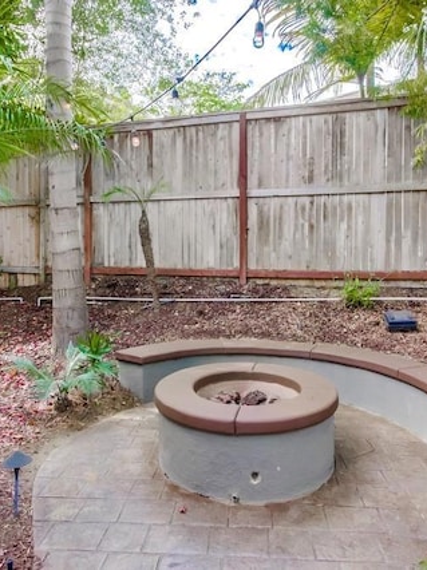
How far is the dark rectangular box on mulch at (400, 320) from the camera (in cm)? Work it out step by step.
Endpoints: (384, 320), (417, 320)
Real span ~ 30.4 cm
Span in pixels = 417 - 384 = 33 px
Focal length ~ 450 px
Distance = focal length * real span / span in pixels = 450 * 30.4 / 33 = 414.5 cm
